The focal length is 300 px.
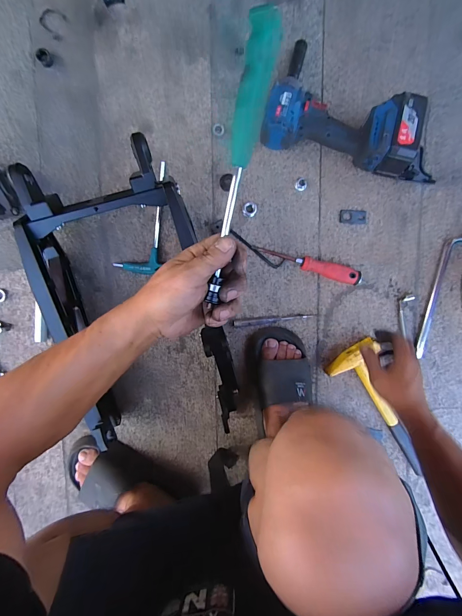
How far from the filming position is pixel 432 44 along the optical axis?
0.546 metres

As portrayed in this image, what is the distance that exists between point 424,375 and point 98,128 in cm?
78.1

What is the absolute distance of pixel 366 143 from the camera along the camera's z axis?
0.477 metres

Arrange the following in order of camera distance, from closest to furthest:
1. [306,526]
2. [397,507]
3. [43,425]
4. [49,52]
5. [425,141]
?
[306,526] < [397,507] < [43,425] < [49,52] < [425,141]

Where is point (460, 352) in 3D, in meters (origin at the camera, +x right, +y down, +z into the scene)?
(0.469, 0.092, 0.611)

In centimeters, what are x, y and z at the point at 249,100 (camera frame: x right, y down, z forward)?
(1.6, -17.4, 25.1)

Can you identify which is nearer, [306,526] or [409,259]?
[306,526]

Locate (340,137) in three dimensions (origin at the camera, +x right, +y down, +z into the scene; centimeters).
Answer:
(17.8, -27.8, 48.7)

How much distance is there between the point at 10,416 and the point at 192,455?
1.363ft

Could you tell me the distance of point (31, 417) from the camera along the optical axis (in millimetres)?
259

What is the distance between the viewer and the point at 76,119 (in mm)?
523

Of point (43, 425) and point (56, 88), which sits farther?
point (56, 88)

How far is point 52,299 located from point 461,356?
2.512 ft

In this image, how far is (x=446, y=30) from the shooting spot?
1.778ft

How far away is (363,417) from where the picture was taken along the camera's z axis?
0.617 m

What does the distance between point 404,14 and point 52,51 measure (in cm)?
62.1

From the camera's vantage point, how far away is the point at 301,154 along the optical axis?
21.67 inches

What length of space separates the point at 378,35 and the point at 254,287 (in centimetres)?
50.5

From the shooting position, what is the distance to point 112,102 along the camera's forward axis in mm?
522

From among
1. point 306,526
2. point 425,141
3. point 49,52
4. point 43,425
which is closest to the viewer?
point 306,526

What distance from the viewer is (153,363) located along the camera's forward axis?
0.575 meters

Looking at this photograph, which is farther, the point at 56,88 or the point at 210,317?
the point at 56,88

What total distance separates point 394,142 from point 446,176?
0.612 ft
